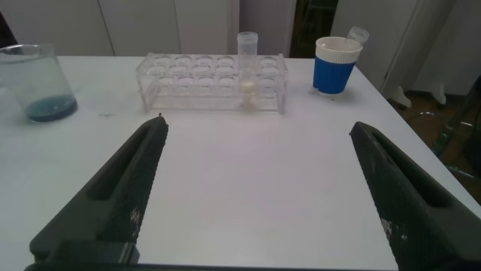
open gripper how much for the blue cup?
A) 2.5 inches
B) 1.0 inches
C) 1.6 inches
A
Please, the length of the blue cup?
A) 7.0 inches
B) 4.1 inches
B
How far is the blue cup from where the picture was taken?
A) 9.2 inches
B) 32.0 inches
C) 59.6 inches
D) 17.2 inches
D
